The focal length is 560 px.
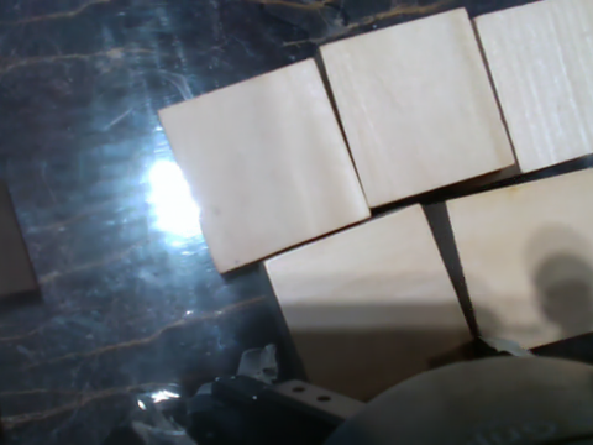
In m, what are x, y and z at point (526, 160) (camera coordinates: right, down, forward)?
(0.084, -0.023, 0.210)

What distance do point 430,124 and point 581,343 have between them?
142mm

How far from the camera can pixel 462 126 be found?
0.206 metres

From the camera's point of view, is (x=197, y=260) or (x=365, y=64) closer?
(x=365, y=64)

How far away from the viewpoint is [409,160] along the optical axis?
202 mm

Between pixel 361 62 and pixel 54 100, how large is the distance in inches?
5.31

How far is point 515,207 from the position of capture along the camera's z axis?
0.683ft

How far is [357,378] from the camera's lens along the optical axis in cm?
19.5

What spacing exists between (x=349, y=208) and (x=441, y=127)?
4.5 centimetres

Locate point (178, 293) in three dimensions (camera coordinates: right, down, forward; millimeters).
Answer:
(-52, 31, 244)

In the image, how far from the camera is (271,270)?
0.634 feet

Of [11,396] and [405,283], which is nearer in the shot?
[405,283]

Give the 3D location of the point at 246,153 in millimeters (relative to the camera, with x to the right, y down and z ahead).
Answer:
(-17, -24, 194)

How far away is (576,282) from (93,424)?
20.1cm

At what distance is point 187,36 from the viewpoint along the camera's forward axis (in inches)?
9.92

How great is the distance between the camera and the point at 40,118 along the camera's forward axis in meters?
0.241

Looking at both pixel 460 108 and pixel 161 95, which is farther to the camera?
pixel 161 95

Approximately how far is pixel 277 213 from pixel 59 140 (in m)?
0.112

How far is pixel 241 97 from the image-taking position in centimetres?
19.5

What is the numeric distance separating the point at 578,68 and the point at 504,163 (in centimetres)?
4.8

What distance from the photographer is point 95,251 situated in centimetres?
24.0

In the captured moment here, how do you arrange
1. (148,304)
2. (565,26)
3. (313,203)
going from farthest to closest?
(148,304) → (565,26) → (313,203)

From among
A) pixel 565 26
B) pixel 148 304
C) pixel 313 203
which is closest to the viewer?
pixel 313 203
